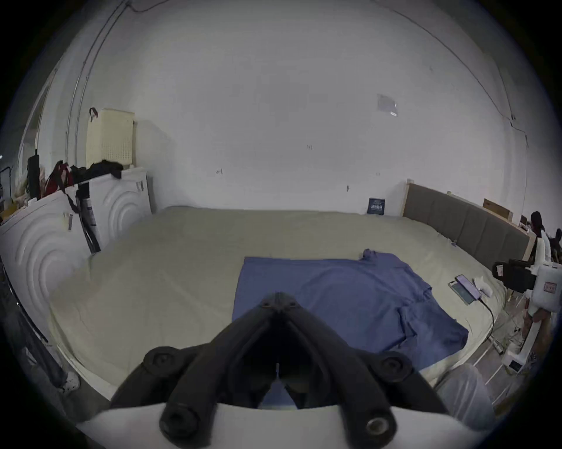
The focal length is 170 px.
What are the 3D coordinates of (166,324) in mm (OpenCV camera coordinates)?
(-271, 235, 284)

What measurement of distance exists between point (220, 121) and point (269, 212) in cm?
75.1

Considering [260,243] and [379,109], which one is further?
[379,109]

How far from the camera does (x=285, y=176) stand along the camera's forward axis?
1156 mm

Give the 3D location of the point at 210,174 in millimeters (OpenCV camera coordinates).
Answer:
(-524, -371, 1116)

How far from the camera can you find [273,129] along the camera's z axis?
1030 millimetres

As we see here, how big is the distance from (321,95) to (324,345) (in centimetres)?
136.1

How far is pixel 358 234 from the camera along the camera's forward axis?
2.679ft

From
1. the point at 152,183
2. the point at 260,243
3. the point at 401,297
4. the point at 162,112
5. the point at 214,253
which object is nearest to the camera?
the point at 401,297

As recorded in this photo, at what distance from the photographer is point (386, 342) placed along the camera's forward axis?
26.8 centimetres

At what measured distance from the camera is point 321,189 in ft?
3.95

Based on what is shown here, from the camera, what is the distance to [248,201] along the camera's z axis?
120.5 centimetres

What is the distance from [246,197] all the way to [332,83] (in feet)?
3.63

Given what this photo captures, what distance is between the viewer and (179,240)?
640 millimetres

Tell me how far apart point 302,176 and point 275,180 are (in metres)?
0.20

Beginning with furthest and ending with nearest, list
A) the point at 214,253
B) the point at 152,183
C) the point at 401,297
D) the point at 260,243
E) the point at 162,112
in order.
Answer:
the point at 152,183
the point at 162,112
the point at 260,243
the point at 214,253
the point at 401,297

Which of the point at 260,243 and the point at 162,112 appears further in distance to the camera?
the point at 162,112

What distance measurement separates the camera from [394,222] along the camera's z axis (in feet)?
3.35

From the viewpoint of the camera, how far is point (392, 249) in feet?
2.21

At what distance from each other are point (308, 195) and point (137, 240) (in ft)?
3.67

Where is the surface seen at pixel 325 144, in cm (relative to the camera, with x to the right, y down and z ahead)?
(32.3, -58.5, 108.5)

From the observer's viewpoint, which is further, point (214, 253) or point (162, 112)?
point (162, 112)

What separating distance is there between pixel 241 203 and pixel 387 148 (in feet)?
4.16
